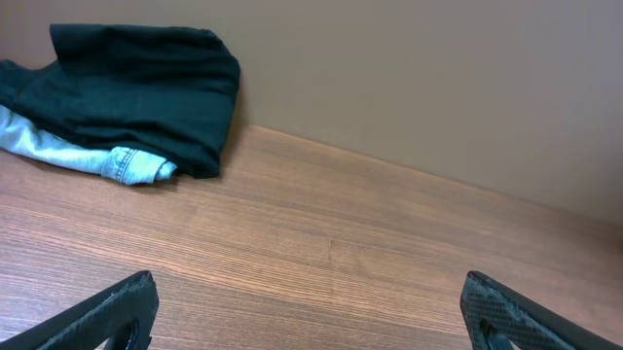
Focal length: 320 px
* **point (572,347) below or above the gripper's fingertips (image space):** below
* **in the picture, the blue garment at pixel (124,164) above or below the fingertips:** above
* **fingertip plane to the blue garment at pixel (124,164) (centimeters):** 25.1
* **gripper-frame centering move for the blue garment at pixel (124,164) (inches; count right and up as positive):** [-8.3, -2.8]
